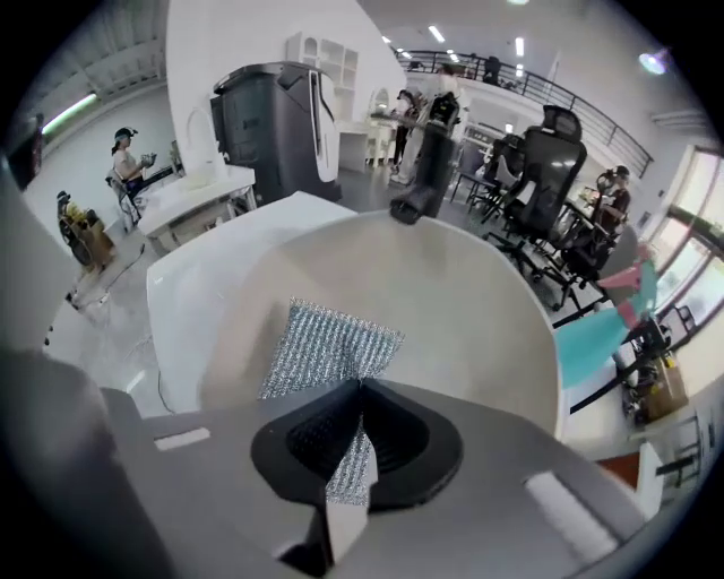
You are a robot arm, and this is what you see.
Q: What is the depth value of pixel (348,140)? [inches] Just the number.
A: 82.0
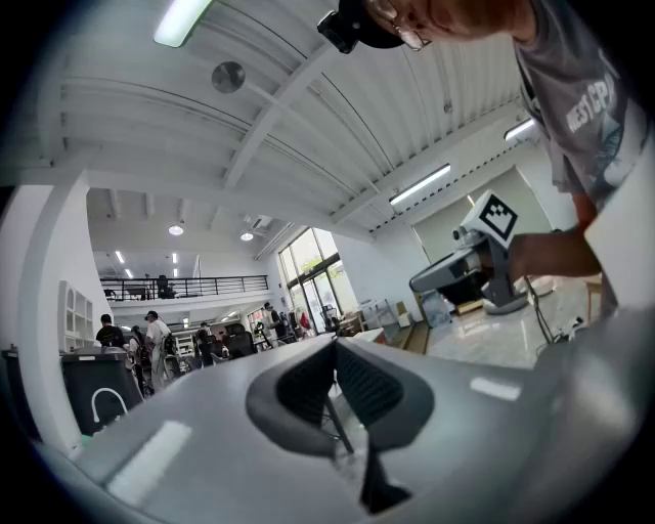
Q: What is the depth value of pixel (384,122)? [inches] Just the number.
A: 53.1
